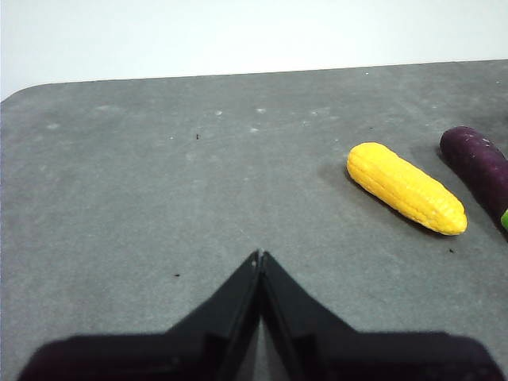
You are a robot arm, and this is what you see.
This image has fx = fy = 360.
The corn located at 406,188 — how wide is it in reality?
46mm

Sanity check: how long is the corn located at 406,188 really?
129mm

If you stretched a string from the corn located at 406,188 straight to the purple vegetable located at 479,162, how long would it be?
97mm

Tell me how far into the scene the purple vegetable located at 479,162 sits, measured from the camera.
351mm

